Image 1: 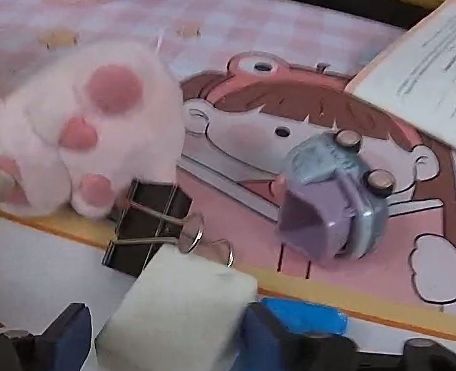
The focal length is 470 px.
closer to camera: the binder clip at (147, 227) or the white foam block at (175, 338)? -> the white foam block
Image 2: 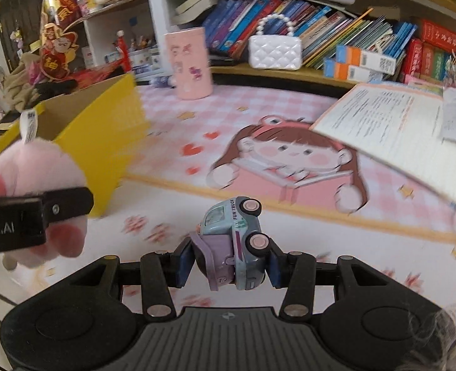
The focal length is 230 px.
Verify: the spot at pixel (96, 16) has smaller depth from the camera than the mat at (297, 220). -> no
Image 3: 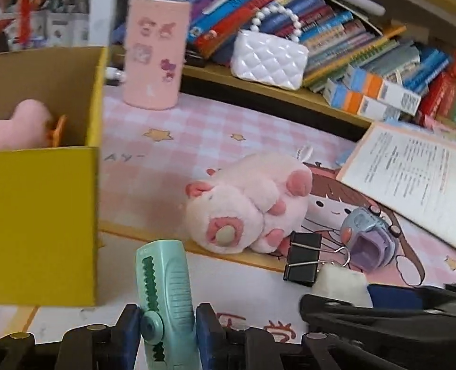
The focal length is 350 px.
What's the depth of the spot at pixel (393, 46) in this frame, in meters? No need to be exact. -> 0.58m
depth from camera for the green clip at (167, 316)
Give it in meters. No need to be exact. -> 0.13m
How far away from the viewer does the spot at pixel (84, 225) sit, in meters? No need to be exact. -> 0.16m
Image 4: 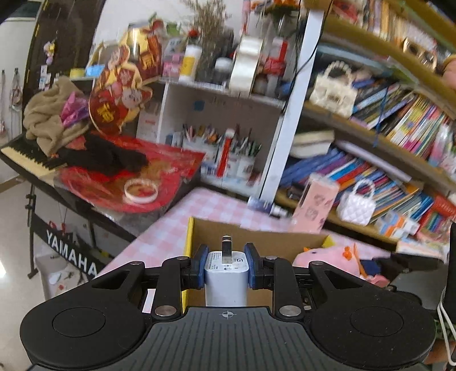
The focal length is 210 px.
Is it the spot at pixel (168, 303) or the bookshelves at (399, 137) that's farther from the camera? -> the bookshelves at (399, 137)
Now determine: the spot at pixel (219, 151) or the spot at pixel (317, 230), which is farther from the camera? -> the spot at pixel (219, 151)
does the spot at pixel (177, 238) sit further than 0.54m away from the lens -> no
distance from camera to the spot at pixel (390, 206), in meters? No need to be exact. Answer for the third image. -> 0.41m
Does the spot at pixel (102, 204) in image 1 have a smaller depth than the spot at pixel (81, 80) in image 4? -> yes
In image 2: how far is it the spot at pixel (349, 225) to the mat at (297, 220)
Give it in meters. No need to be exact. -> 0.06m
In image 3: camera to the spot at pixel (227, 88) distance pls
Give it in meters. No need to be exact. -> 0.59m
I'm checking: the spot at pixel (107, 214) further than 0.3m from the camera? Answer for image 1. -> no
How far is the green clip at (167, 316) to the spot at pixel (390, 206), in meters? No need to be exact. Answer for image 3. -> 0.37m
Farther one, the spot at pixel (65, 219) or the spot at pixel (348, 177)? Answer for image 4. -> the spot at pixel (65, 219)
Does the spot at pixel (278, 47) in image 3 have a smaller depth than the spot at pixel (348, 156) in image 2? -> no
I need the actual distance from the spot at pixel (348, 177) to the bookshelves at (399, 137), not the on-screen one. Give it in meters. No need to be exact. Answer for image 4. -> 0.23m
